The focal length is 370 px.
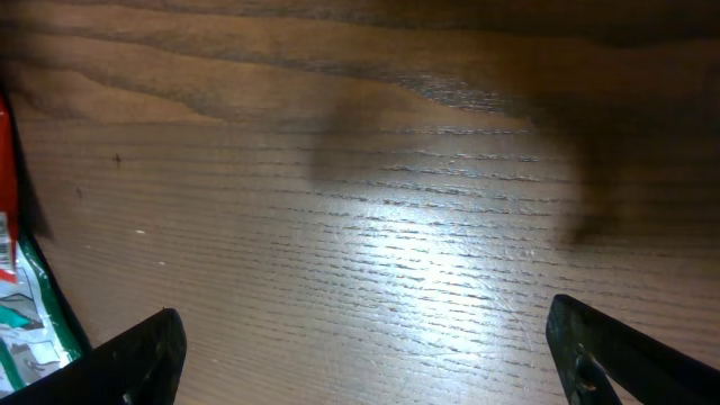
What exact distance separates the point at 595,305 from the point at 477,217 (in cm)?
4.5

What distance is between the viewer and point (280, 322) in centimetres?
16.1

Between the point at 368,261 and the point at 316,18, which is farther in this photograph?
the point at 368,261

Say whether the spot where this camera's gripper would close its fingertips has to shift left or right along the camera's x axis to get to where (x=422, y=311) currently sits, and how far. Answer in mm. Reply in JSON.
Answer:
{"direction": "right", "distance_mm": 24}

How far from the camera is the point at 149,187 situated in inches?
6.22

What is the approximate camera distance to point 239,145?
0.439 feet

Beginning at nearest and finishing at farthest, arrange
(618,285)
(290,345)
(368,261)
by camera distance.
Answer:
(618,285), (368,261), (290,345)

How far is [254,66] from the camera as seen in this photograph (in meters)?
0.12

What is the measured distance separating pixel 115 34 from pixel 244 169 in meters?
0.07

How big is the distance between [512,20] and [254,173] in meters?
0.10

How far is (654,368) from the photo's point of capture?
6.1 cm

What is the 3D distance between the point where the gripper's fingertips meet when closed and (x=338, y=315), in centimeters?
5.5

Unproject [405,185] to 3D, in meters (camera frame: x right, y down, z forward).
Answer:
(0.016, -0.005, 0.118)

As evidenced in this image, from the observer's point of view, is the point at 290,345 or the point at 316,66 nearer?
the point at 316,66

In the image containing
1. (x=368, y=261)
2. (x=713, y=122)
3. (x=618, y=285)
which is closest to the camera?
(x=713, y=122)

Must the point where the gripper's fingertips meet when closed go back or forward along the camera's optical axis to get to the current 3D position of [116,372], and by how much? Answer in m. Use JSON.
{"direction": "back", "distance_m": 0.024}

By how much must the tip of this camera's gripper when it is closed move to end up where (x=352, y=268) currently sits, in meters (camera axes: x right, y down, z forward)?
(-0.001, -0.010, 0.042)

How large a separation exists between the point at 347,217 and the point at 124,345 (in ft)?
0.25

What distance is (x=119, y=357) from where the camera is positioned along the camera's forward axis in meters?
0.07

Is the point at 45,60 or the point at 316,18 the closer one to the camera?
the point at 316,18

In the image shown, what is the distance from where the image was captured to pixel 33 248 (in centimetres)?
20.2

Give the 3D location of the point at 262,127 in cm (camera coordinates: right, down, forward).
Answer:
(-3.3, -2.6, 12.8)

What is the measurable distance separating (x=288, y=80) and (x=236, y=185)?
0.05 meters

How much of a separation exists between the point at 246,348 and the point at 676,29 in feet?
0.63

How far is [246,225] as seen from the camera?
5.78 inches

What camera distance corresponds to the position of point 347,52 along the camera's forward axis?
0.11 m

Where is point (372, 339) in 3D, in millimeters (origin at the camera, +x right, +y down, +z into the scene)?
(7, 56, 147)
